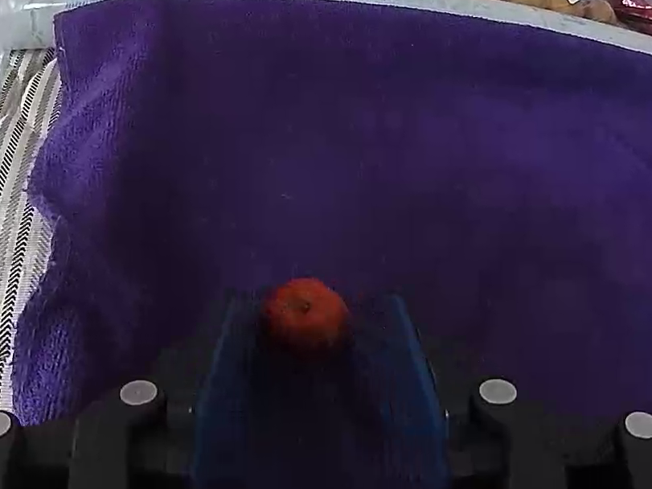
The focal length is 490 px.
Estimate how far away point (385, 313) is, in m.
0.106
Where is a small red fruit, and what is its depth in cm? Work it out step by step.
Position in the image: (305, 313)
Edge pixels: (273, 291), (339, 340)
Apparent span = √((339 - 273)² + (340 - 291)²) = 82 px
True span ≈ 2.2 cm
Depth = focal length · true span / apparent span = 490 · 2.2 / 82 = 13.1 cm
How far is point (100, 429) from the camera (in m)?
0.066
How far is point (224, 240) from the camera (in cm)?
15.2
